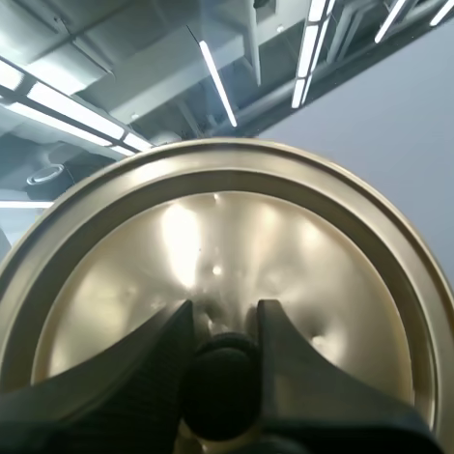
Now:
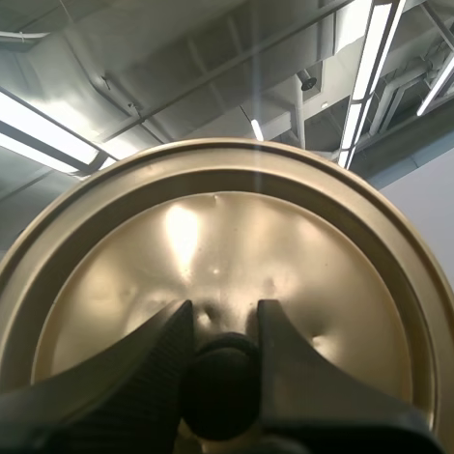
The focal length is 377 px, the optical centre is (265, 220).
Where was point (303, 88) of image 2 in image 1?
[256, 5]
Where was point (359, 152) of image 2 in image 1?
[316, 81]
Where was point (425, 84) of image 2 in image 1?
[384, 7]
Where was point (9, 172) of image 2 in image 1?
out of view
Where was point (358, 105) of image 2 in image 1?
[314, 28]
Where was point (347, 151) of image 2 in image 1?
[303, 79]
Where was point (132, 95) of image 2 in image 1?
[57, 6]
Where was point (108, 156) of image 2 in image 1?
[37, 81]
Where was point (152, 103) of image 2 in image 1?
[82, 18]
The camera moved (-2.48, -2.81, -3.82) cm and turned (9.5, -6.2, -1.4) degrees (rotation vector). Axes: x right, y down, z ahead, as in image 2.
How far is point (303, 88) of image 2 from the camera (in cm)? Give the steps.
In image 1: (256, 5)
Lens distortion: small
Without the rotation = (256, 5) rotated by (-9.5, 6.2, 1.4) degrees = (300, 81)
Disparity in y = 81 − 88 = -7 px, too small to triangulate
Depth ≈ 218.5 cm
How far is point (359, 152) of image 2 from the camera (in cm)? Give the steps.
In image 1: (316, 81)
Lens distortion: small
Without the rotation = (316, 81) rotated by (-9.5, 6.2, 1.4) degrees = (358, 148)
Disparity in y = 148 − 152 = -4 px, too small to triangulate
Depth ≈ 375.4 cm
